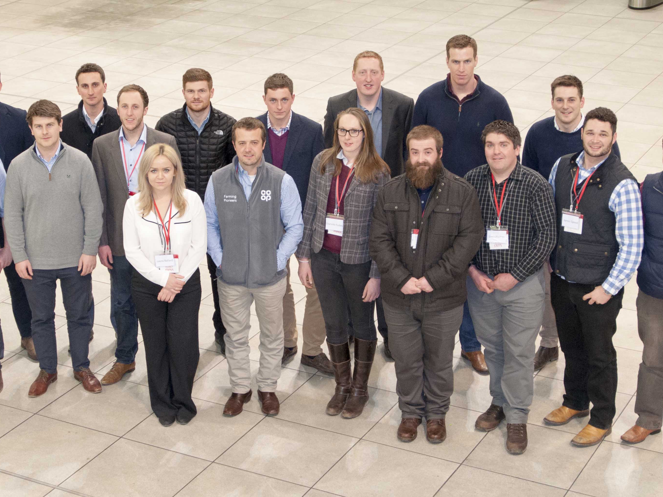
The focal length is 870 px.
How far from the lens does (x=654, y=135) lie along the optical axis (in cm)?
891

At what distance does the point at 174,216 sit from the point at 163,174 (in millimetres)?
217

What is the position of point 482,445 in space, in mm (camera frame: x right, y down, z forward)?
(768, 1001, 4413)

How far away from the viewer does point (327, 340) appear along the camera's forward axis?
472 cm

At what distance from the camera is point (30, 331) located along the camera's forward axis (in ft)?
17.7

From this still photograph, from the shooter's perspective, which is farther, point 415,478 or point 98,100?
point 98,100

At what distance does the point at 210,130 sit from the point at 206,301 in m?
1.58

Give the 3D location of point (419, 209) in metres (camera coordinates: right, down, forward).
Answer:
(0.42, -0.19, 4.17)

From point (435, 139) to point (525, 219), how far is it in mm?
574

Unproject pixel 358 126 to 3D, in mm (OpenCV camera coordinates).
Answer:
(133, -606, 4318)

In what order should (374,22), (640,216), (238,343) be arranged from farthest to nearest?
(374,22)
(238,343)
(640,216)

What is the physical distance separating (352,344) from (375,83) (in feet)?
5.25

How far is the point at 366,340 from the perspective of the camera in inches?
185

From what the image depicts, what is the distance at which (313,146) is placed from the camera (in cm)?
496

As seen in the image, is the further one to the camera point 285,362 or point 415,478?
point 285,362

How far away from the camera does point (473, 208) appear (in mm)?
4126

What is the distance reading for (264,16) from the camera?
46.8 feet

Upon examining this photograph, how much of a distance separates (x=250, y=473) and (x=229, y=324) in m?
0.85

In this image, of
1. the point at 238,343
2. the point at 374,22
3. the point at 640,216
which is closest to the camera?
the point at 640,216

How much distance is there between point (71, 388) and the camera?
16.3 feet

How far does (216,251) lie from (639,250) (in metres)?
2.10

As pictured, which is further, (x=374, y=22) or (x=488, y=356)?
(x=374, y=22)

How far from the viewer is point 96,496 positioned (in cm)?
405
